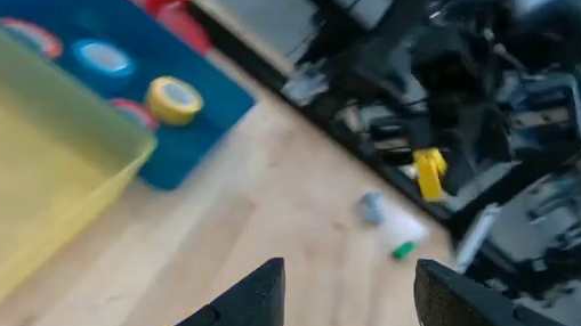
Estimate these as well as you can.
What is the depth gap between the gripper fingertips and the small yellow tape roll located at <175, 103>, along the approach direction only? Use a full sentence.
Moving straight along its axis, the tool tip reaches the level of the small yellow tape roll located at <175, 103> after 36.5 cm.
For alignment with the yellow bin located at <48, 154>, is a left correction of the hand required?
Yes
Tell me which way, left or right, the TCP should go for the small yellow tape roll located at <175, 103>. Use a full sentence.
To center on the small yellow tape roll located at <175, 103>, the arm must translate left.
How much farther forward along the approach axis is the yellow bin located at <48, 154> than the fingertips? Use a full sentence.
To be level with the yellow bin located at <48, 154>, the gripper must still advance 23.3 cm.
